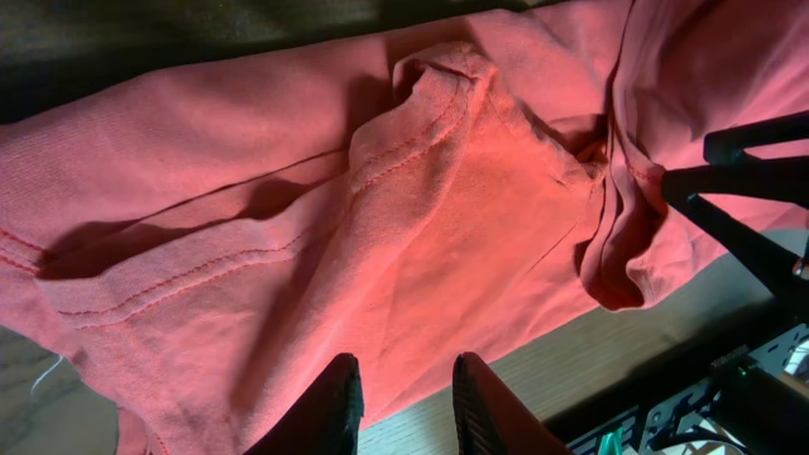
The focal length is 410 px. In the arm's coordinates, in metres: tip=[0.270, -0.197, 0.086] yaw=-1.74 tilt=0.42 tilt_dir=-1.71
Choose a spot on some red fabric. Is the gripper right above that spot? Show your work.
Red fabric: at (279, 209)
Where the gripper would land: (336, 259)
Offset right in the image ≈ -0.014 m
Offset up in the image ≈ 0.011 m
Image right, in the arm's axes = (cos(yaw), sin(yaw)) = (cos(-1.74), sin(-1.74)) = (-0.168, -0.986)
Image up, in the arm's axes = (-sin(yaw), cos(yaw)) = (0.986, -0.168)
Move = offset right × image right + offset up × image up = -0.014 × (-0.168, -0.986) + 0.011 × (0.986, -0.168) = (0.013, 0.012) m
New position = tip + move = (0.270, -0.197) + (0.013, 0.012) = (0.283, -0.185) m
Length of the move = √(0.013² + 0.012²) = 0.018 m
Lined up (within 0.02 m)? 0.018 < 0.02, so yes
